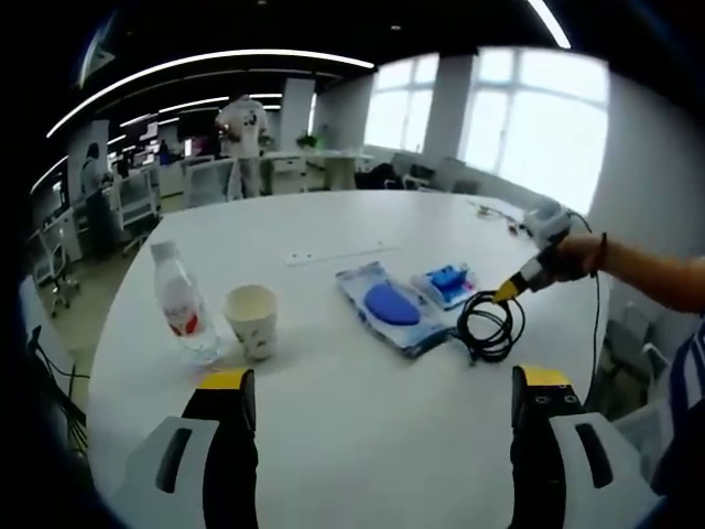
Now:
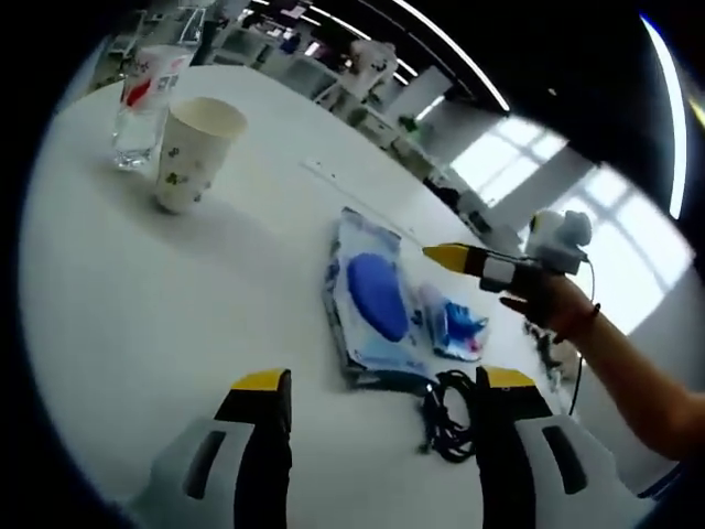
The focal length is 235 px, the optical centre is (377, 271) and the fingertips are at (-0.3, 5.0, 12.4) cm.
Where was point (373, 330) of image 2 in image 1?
[403, 326]
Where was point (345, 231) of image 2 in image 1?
[347, 288]
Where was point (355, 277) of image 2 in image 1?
[374, 309]
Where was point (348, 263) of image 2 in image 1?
[366, 305]
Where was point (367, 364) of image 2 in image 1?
[412, 344]
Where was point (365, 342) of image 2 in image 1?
[404, 335]
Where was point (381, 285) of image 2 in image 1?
[390, 300]
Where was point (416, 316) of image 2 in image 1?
[420, 300]
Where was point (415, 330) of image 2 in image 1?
[424, 308]
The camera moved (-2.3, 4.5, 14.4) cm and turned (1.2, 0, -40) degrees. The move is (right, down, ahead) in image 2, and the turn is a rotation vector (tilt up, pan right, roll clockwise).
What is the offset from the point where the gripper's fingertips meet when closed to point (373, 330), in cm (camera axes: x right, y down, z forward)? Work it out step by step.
Same point in image 1: (403, 326)
Lens distortion: too large to triangulate
Estimated depth ~ 20.9 cm
Right of the camera = (x - centre x) * depth / focal length = (373 - 377) * 20.9 / 235 = -0.4 cm
Down from the camera = (y - centre y) * depth / focal length = (330 - 271) * 20.9 / 235 = 5.2 cm
From the fingertips = (right, down, depth) - fingertips = (-0.4, 5.2, 20.9) - (-0.3, 5.0, 12.4) = (-0.1, 0.2, 8.5) cm
Between the fingers? no
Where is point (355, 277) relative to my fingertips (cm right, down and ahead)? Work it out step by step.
Same point in image 1: (374, 309)
Lens distortion: small
Without the rotation = (374, 309) rotated by (-1.2, 0, 40) degrees = (349, 303)
Shift in y = 303 - 277 = 26 px
Pixels from centre = 303 - 271 = 32 px
Depth = (focal length * move down - pixels from centre * move ahead) / shift = (235 * 4.5 - 32 * 14.4) / 26 = (1057.5 - 460.8) / 26 = 596.7 / 26 = 23.0 cm
Right of the camera = (x - centre x) * depth / focal length = (355 - 377) * 23.0 / 235 = -2.2 cm
Down from the camera = (y - centre y) * depth / focal length = (277 - 271) * 23.0 / 235 = 0.6 cm
From the fingertips = (right, down, depth) - fingertips = (-2.2, 0.6, 23.0) - (-0.3, 5.0, 12.4) = (-1.9, -4.4, 10.6) cm
Between the fingers? no
